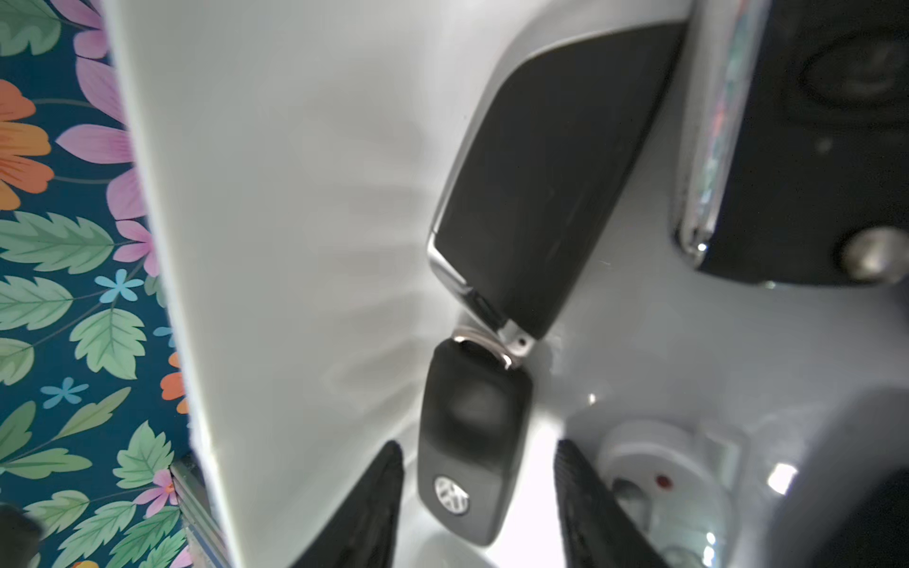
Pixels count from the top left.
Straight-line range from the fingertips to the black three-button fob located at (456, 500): 14 millimeters.
